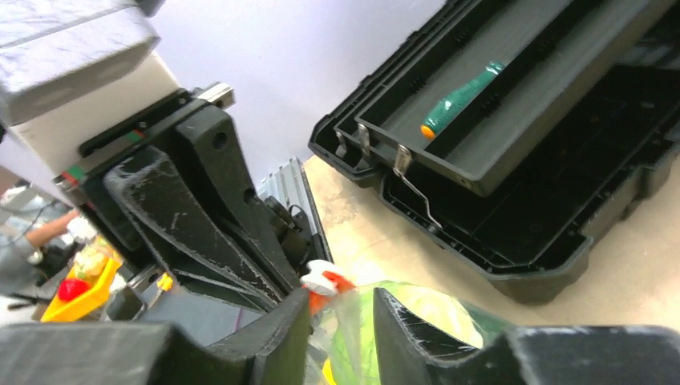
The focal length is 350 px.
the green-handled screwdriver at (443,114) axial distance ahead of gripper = 165 mm
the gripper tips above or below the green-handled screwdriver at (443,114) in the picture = below
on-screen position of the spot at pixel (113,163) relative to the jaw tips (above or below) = above
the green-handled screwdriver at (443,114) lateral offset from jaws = 82 mm to the right
